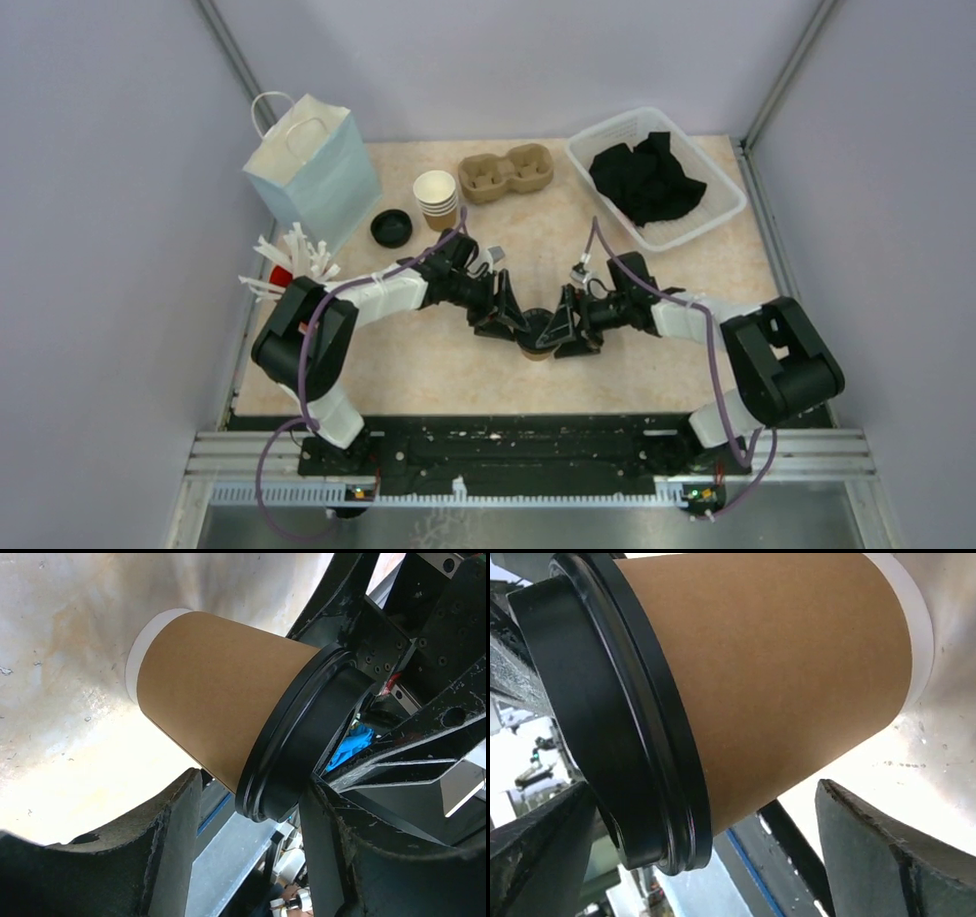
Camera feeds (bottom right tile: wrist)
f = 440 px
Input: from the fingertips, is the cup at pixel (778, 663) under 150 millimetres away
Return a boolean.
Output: true
